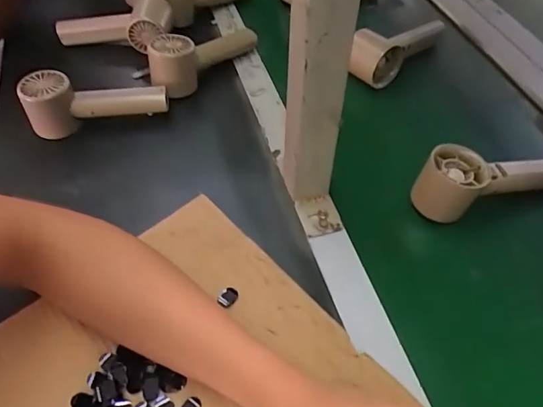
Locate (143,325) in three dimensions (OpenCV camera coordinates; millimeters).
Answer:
(-95, 91, 350)

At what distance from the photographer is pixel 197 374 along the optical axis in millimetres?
333

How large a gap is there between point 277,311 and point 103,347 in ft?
0.481

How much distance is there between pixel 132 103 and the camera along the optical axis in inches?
21.62

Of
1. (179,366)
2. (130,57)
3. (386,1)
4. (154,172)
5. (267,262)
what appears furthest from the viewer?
(386,1)

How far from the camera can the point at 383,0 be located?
757mm

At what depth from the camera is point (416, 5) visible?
2.846 ft

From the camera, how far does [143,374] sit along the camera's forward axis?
36.8 centimetres

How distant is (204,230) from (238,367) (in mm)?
169

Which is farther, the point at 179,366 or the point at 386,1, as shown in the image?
the point at 386,1

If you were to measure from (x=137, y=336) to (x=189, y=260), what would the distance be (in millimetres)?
100

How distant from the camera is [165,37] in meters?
0.579

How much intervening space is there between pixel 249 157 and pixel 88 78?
0.314 meters

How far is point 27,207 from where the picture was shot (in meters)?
0.362

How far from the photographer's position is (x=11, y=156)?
22.25 inches

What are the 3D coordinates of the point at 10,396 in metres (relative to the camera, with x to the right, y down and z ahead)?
(-0.202, 0.149, 0.362)

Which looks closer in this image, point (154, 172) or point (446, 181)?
point (446, 181)

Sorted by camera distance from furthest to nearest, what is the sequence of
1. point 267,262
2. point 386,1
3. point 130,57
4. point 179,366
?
point 386,1
point 130,57
point 267,262
point 179,366

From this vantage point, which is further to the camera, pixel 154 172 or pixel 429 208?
pixel 154 172

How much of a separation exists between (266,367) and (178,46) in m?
0.409

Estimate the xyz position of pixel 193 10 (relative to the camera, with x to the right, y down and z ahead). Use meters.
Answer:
(-0.114, -0.281, 0.686)

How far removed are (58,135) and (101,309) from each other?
268 millimetres

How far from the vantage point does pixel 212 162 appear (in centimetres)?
52.8
